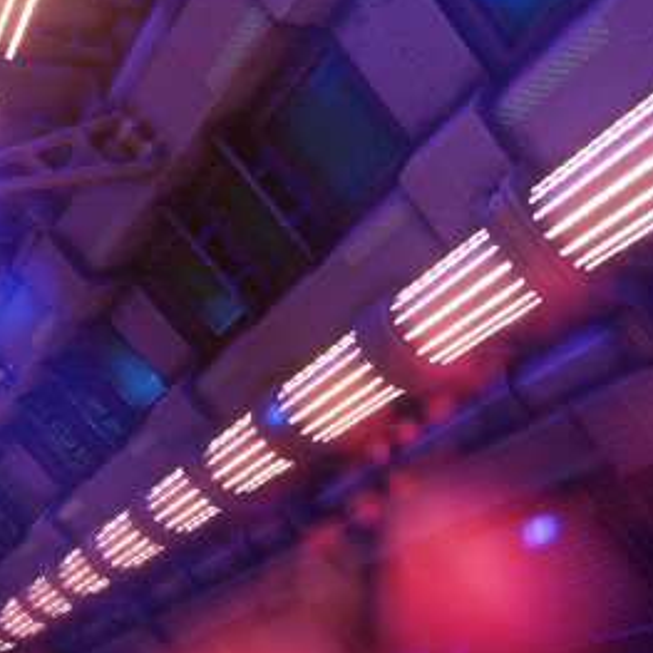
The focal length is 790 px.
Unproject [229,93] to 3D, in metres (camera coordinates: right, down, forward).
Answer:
(-0.82, -1.98, 7.62)

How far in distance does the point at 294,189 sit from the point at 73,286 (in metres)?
3.17

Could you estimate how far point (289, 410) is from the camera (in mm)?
8079

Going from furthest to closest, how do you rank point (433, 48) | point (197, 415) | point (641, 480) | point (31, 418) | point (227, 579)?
point (31, 418) → point (227, 579) → point (197, 415) → point (641, 480) → point (433, 48)

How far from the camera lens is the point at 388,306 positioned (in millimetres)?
6974

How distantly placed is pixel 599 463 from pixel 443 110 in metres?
3.33

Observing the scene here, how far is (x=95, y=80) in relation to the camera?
8.89m

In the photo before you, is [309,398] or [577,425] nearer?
[577,425]

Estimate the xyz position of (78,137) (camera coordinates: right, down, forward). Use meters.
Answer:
(-2.20, -1.60, 7.78)

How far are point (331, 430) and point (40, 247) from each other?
4.18 metres

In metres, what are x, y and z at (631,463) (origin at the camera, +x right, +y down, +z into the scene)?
(2.66, 1.20, 6.62)

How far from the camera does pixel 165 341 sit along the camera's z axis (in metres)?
10.2

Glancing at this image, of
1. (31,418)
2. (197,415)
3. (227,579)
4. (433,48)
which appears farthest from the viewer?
(31,418)

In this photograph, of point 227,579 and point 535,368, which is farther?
point 227,579

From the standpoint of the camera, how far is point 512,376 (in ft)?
24.8

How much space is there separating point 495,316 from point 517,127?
1402 millimetres

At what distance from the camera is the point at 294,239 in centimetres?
800

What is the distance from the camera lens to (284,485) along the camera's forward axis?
9.74m

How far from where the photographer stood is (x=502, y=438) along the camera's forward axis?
759cm

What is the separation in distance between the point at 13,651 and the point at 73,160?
11.6 metres

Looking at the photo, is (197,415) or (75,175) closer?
(75,175)

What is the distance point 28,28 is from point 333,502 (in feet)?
18.9

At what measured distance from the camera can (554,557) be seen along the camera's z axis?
8444 millimetres
